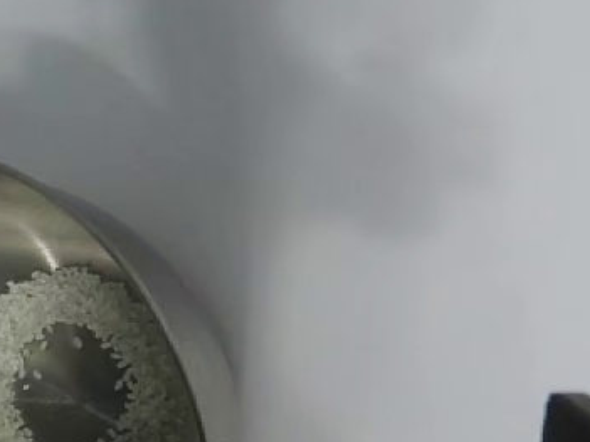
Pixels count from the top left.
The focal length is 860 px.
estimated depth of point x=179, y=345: 23.6 centimetres
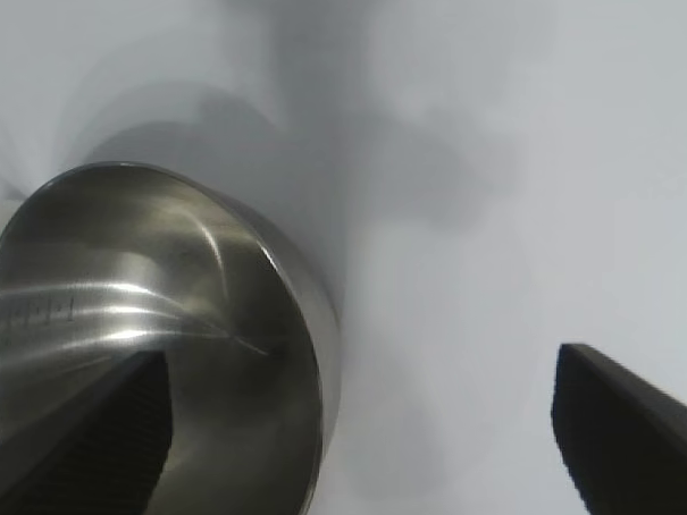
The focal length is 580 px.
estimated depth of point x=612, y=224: 27.5 centimetres
